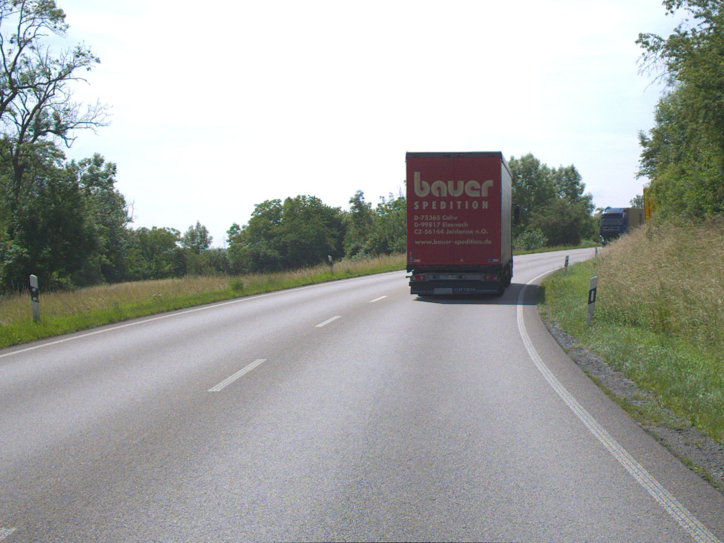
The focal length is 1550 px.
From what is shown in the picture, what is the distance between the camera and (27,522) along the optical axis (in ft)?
27.9

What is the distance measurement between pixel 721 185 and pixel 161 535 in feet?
128

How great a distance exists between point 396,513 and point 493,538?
887 mm

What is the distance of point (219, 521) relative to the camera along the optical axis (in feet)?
28.2

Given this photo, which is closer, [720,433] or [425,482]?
[425,482]

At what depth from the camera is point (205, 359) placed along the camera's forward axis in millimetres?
19926

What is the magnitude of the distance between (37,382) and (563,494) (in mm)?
9079

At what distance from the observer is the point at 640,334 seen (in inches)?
921

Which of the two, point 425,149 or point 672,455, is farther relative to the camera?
point 425,149

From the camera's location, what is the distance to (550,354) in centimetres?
2123

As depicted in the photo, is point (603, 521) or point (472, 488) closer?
point (603, 521)

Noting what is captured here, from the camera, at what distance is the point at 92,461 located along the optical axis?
10.9 meters

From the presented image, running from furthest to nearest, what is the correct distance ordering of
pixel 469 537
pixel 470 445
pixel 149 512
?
pixel 470 445 > pixel 149 512 > pixel 469 537

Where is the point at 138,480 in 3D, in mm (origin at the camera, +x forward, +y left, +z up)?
(9990, 1437, -1334)

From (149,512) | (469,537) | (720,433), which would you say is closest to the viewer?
(469,537)

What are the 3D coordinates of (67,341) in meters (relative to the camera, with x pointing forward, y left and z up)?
(24.37, 4.61, -1.10)

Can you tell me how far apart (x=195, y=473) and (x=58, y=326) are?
53.7 ft

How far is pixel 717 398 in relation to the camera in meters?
14.5

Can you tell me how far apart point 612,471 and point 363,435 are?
8.00 ft

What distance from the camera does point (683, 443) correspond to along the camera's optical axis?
1228cm

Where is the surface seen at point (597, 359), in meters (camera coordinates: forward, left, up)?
(20.62, -3.13, -1.17)

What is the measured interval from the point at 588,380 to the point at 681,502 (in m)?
8.10

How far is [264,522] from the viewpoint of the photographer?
858 centimetres
